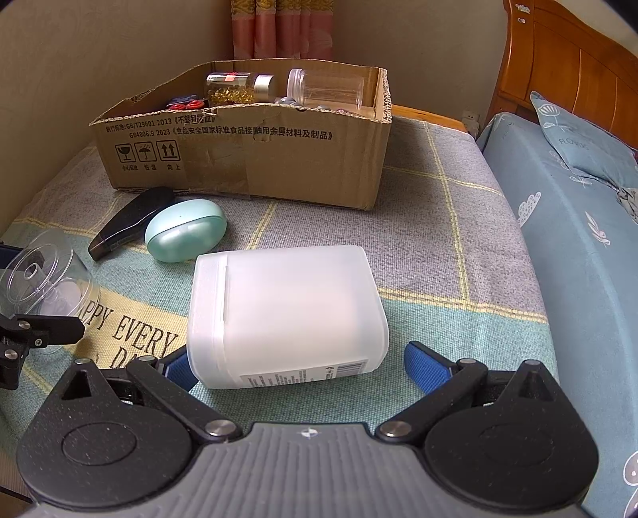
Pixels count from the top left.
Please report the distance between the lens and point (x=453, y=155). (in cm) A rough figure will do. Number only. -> 31
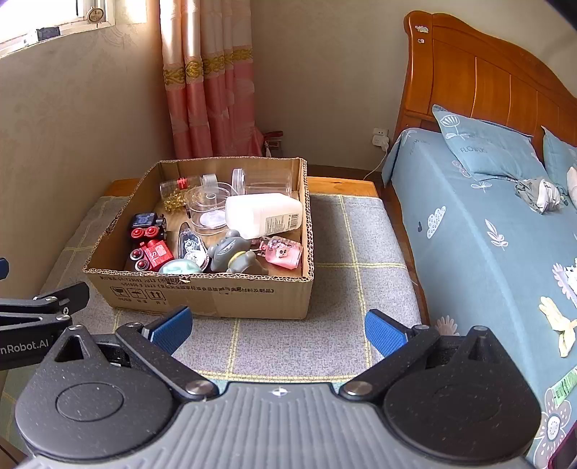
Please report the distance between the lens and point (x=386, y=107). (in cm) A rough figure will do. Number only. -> 119
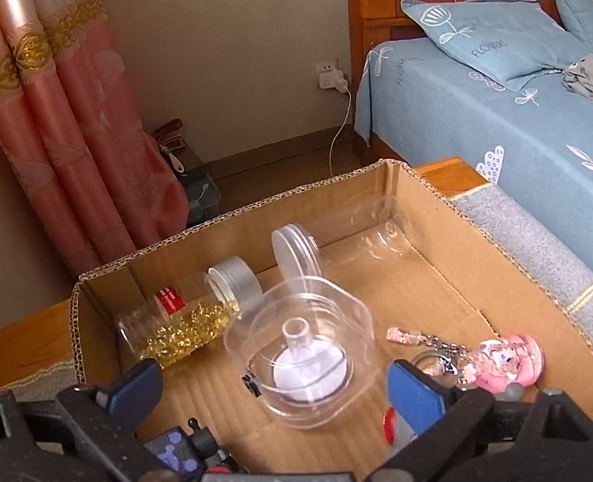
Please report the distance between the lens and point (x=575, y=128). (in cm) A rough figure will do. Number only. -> 69
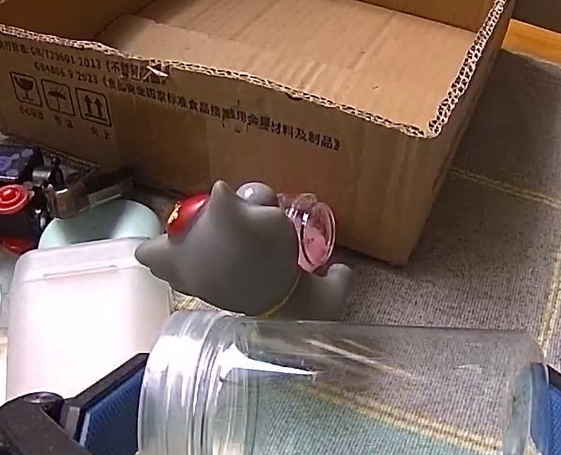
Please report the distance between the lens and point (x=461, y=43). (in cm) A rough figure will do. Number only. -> 41
